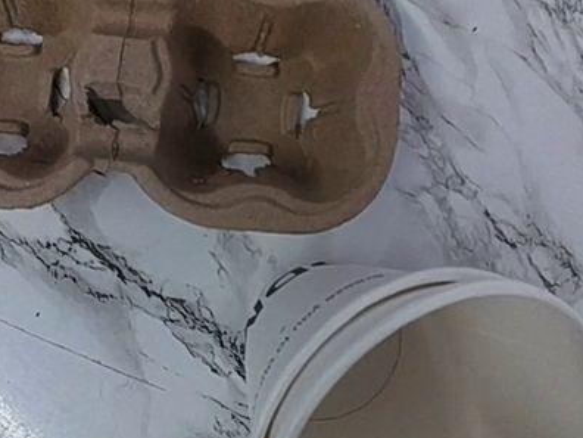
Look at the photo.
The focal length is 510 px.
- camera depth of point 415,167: 9.8 inches.
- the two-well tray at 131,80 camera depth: 6.7 inches.
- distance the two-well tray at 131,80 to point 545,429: 6.9 inches.
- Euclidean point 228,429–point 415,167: 6.2 inches.
